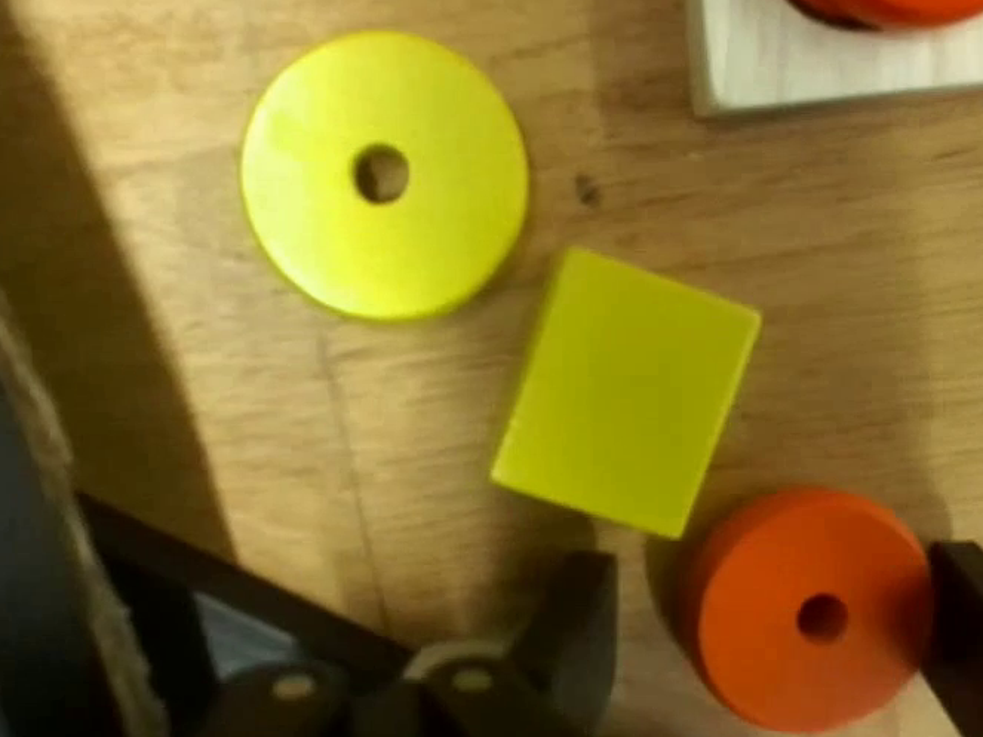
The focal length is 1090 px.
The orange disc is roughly 3.6 cm across.
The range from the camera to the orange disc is 15.4 cm.
